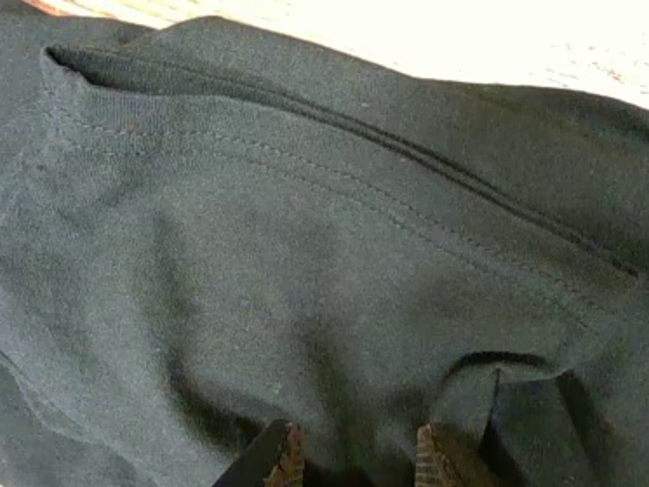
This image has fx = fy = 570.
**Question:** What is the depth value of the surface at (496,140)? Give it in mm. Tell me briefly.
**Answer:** 154 mm from the camera.

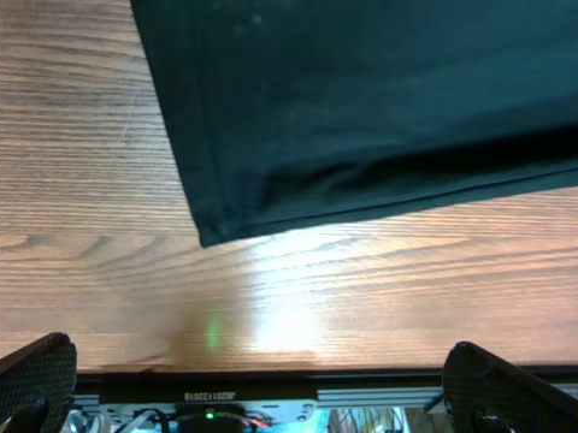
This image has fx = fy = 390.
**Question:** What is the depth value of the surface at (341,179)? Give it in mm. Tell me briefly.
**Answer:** 189 mm from the camera.

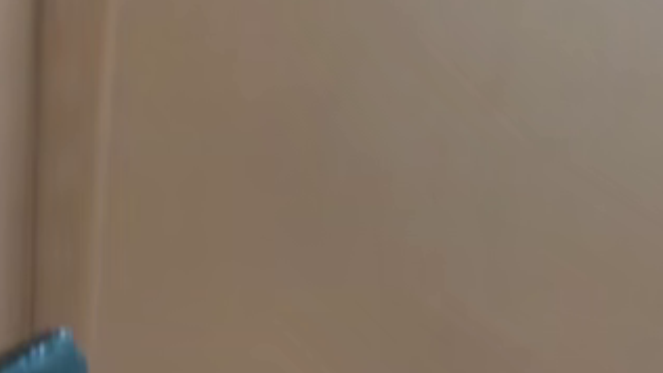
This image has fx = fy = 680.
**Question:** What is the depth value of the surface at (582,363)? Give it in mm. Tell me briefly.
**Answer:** 664 mm from the camera.

